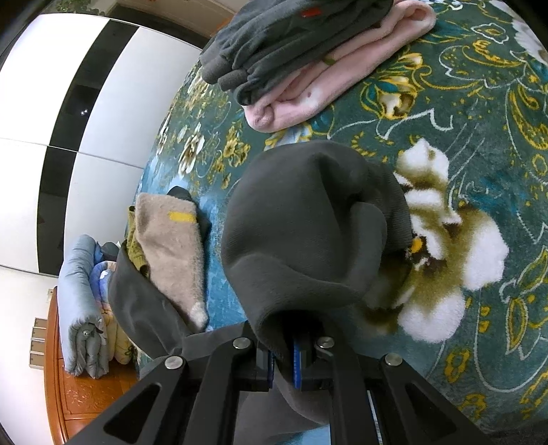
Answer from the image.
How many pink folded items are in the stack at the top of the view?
One
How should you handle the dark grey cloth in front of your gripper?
Pinch a fold of it firmly and lift slowly so that it doesn't drag or snag on the cloth around it.
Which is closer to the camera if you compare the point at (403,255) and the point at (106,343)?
Closer: the point at (403,255)
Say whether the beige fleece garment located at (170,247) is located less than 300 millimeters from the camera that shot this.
no
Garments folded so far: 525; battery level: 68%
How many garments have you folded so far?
525 garments
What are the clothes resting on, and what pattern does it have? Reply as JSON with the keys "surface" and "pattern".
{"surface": "fabric cover", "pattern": "floral"}
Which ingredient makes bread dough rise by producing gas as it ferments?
Yeast
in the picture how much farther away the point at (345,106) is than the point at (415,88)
It's 60 millimeters deeper.
